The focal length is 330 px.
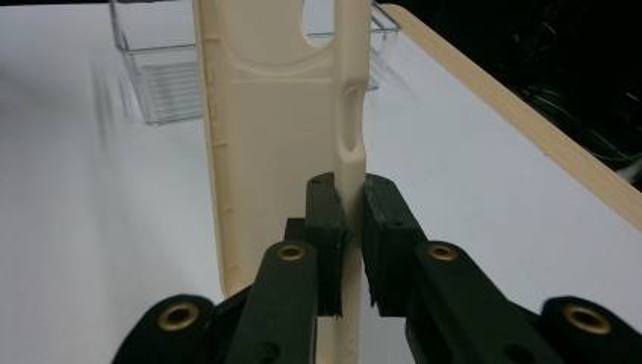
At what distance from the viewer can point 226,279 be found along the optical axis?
0.168 meters

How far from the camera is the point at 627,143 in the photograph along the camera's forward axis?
1.458 meters

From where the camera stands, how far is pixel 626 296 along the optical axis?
250 mm

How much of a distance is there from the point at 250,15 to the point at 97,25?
0.392 m

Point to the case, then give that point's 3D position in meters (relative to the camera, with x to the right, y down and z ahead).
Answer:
(273, 135), at (-0.016, -0.016, 0.114)

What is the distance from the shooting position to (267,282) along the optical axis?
0.060 metres

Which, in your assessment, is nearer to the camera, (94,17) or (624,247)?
(624,247)

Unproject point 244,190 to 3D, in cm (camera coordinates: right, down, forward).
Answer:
(-3.3, 0.4, 14.1)

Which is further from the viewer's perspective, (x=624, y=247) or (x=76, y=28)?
(x=76, y=28)

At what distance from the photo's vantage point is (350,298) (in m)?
0.094

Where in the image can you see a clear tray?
(159,84)

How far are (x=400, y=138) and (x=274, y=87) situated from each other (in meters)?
0.248

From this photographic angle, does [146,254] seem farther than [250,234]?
Yes

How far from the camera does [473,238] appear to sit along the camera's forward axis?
0.870ft

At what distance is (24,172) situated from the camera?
243 millimetres

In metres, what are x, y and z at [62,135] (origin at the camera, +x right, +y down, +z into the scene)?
(-0.213, -0.038, 0.270)

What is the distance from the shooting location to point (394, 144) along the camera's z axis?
0.324 metres

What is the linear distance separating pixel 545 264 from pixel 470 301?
25.8 centimetres

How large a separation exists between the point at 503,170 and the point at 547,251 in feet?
0.287
